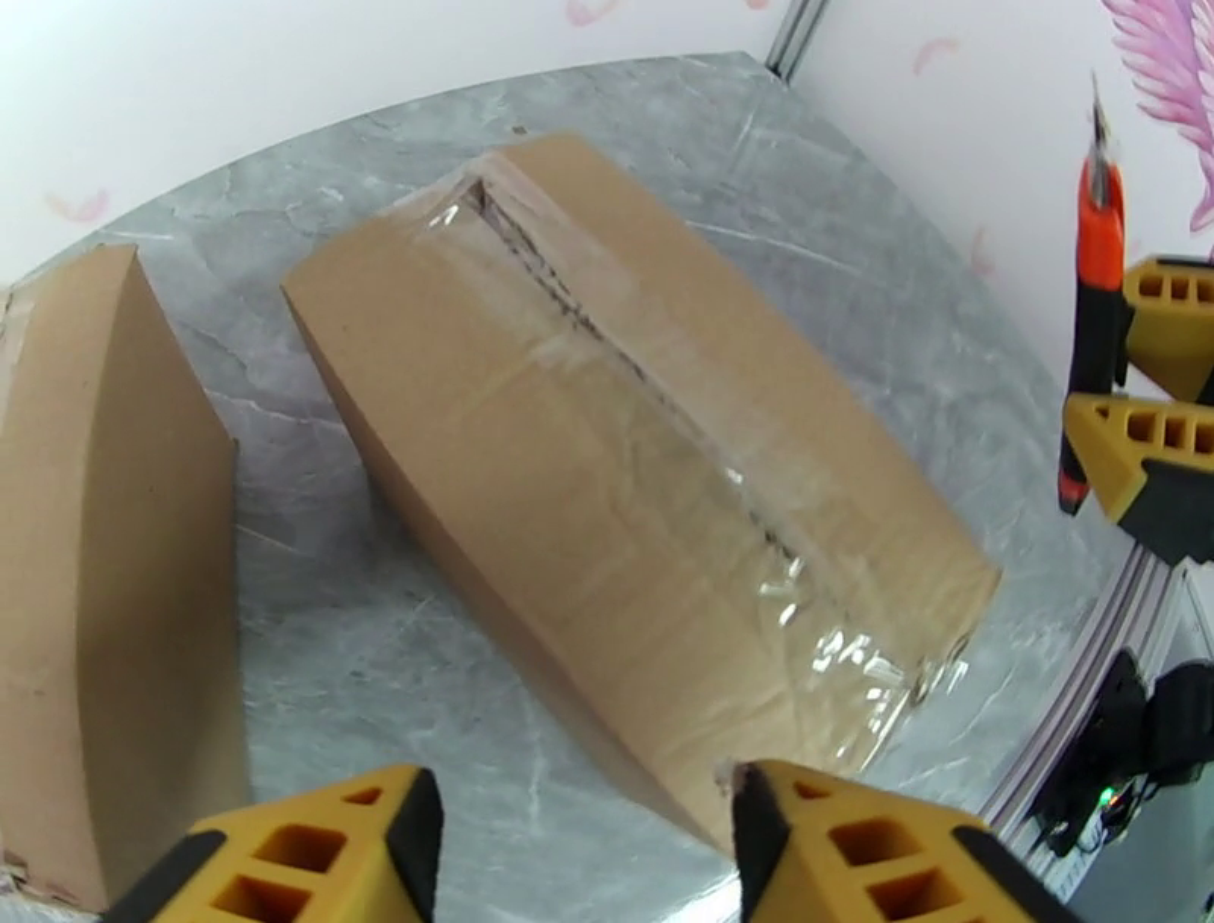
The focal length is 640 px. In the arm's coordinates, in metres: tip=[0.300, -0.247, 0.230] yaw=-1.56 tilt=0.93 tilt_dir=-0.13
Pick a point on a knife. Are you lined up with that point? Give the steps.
Knife: at (1093, 327)
Where the gripper would land, going straight down: (504, 764)
Offset right in the picture ≈ 0.123 m
Offset up in the picture ≈ 0.091 m
Picture right, in the arm's axes = (cos(yaw), sin(yaw)) = (cos(-1.56), sin(-1.56)) = (0.011, -1.000)
Picture up, in the arm's axes = (-sin(yaw), cos(yaw)) = (1.000, 0.011)
Move = offset right * picture right + offset up * picture up = 0.123 * (0.011, -1.000) + 0.091 * (1.000, 0.011) = (0.092, -0.122) m
New position = tip + move = (0.300, -0.247) + (0.092, -0.122) = (0.392, -0.369) m
Length of the move = sqrt(0.092^2 + (-0.122)^2) = 0.153 m
Lined up (within 0.02 m)? 0.153 >= 0.02, so no
